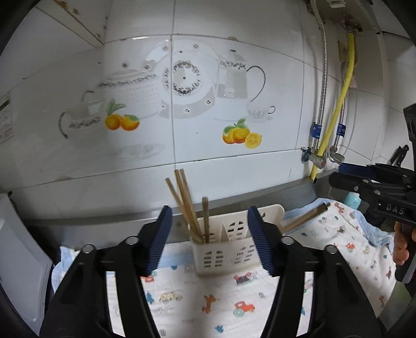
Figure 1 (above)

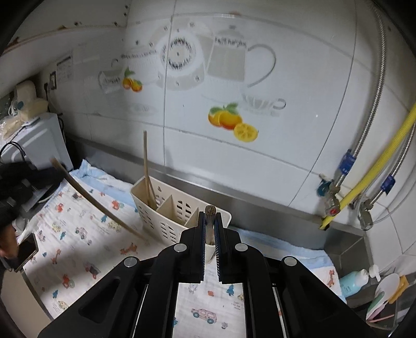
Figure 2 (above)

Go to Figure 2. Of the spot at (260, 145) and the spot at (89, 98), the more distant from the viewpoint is the spot at (89, 98).
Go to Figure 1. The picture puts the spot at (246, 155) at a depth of fourteen inches.
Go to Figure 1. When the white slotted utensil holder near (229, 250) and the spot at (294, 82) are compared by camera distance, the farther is the spot at (294, 82).
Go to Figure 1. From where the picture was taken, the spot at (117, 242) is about twelve inches away.
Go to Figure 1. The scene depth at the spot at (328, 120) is sixteen inches.
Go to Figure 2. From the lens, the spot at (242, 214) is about fifteen inches away.
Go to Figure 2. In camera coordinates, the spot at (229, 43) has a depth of eight inches.
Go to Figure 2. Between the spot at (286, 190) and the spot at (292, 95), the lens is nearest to the spot at (292, 95).
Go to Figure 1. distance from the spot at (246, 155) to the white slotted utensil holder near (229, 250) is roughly eight inches
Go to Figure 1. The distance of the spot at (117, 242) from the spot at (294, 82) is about twenty-three inches.
